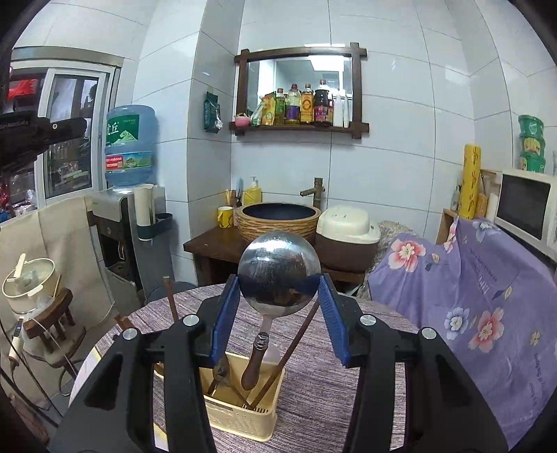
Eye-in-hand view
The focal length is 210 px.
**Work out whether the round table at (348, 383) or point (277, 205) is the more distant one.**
point (277, 205)

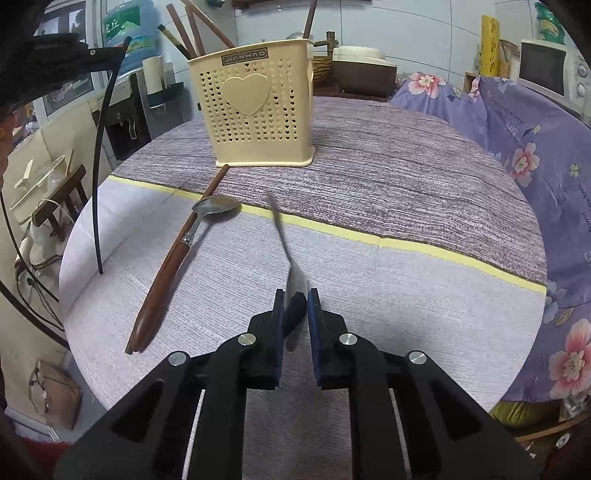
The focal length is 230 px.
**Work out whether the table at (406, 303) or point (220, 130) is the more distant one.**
point (220, 130)

